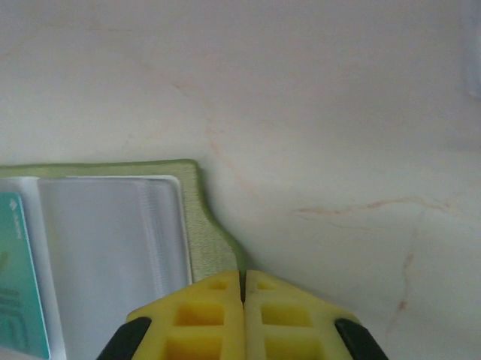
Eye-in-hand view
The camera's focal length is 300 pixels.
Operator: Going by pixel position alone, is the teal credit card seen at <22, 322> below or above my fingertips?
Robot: below
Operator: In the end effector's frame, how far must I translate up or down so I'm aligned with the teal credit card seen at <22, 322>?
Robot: down 0.064 m
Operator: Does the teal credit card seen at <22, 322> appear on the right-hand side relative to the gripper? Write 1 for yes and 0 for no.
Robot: 0
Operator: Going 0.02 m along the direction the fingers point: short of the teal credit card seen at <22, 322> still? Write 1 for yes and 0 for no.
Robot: 1
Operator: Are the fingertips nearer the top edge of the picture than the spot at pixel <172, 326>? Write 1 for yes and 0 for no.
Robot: 1
